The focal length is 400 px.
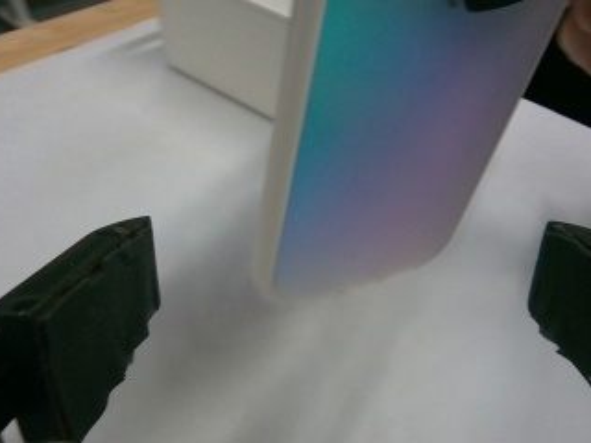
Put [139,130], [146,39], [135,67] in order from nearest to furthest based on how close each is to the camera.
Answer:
[139,130] < [135,67] < [146,39]

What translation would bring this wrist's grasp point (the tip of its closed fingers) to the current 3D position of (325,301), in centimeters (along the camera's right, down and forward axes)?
(0.6, 4.1, 13.1)

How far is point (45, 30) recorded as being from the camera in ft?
1.42

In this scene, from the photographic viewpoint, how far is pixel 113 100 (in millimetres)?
341

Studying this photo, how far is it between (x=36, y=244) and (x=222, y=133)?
0.513 feet

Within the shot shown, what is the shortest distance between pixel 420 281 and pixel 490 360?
6.2cm

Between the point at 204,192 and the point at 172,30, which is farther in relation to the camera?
the point at 172,30

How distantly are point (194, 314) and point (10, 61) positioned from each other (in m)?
0.34

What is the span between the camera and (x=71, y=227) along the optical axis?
25.4cm

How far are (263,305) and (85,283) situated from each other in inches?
6.91

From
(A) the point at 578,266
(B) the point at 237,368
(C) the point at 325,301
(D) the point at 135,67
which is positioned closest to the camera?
(A) the point at 578,266

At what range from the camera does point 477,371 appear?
0.746 ft

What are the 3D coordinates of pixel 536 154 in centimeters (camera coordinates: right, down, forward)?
(23.2, -6.5, 37.7)

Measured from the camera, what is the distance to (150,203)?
27.4 centimetres

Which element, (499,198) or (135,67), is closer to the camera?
(499,198)

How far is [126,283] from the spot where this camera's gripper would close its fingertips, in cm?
5.8

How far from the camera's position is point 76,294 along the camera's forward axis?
6.4 centimetres

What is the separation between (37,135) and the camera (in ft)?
0.99

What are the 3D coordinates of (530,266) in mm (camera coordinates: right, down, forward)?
(171, 33, 284)

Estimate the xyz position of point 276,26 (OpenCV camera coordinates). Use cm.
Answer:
(-1.4, -13.8, 28.3)

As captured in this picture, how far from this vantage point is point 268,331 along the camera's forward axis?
22.7 cm

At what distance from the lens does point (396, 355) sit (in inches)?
8.94

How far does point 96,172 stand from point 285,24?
16.8 cm

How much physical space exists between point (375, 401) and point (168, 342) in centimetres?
11.4

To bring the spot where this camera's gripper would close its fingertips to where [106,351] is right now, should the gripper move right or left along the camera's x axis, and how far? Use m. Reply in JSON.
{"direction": "left", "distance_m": 0.046}

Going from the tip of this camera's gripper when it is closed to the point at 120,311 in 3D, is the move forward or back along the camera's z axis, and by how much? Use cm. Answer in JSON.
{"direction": "back", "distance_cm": 3.7}

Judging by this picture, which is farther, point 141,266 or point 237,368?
point 237,368
